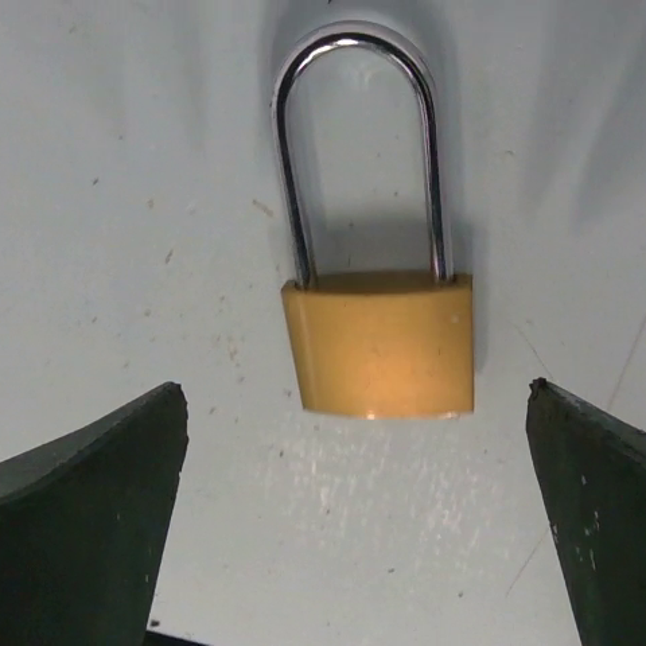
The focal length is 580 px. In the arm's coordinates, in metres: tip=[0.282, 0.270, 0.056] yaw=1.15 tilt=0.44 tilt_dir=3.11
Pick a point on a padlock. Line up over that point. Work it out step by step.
Padlock: pixel (380, 323)
Spot straight below the gripper: (372, 343)
Gap right in the picture ≈ 0.002 m
Gap up in the picture ≈ 0.008 m
Picture right, in the arm's axes = (cos(yaw), sin(yaw)) = (cos(1.15), sin(1.15)) = (0.408, 0.913)
Picture up, in the arm's axes = (-sin(yaw), cos(yaw)) = (-0.913, 0.408)
Move = gap right × picture right + gap up × picture up = 0.002 × (0.408, 0.913) + 0.008 × (-0.913, 0.408) = (-0.006, 0.005) m
Target = tip + move = (0.282, 0.270) + (-0.006, 0.005) = (0.276, 0.275) m
Length of the move = √((-0.006)² + 0.005²) = 0.008 m
Already lined up (within 0.02 m)? 0.008 < 0.02, so yes
